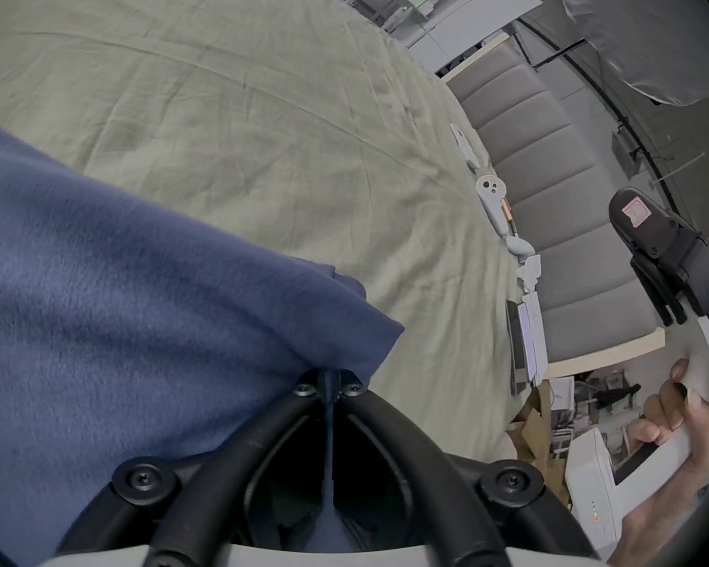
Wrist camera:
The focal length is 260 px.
How big is the depth gap between the spot at pixel <247, 71> and the spot at pixel <380, 422>?
=> 2.9 in
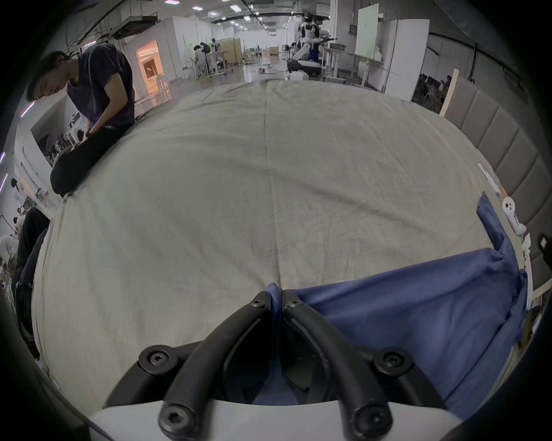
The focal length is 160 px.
How big is the depth gap between the spot at pixel <160, 122> and the spot at pixel <274, 268>?
=> 9.3 in
